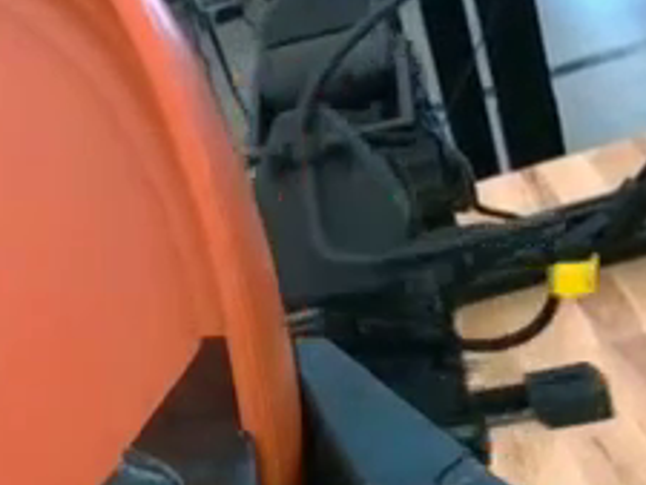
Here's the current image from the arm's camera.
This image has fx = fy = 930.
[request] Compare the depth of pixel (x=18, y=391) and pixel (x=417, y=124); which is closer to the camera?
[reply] pixel (x=18, y=391)
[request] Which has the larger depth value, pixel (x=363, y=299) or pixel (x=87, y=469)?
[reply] pixel (x=363, y=299)
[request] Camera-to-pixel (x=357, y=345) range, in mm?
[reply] around 421 mm
